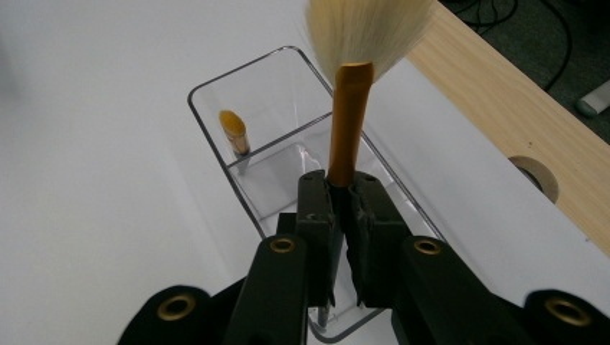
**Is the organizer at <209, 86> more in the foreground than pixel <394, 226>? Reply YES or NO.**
NO.

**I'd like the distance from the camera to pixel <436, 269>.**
The z-distance from the camera to pixel <436, 269> is 63 mm.

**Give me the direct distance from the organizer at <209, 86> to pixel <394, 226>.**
The Euclidean distance from the organizer at <209, 86> to pixel <394, 226> measures 115 mm.

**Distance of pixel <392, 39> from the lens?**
From the look of it, pixel <392, 39> is 79 mm from the camera.

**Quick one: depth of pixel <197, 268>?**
Pixel <197, 268> has a depth from the camera of 216 mm.

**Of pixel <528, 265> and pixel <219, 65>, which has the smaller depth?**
Of pixel <528, 265> and pixel <219, 65>, nearest the camera position is pixel <528, 265>.

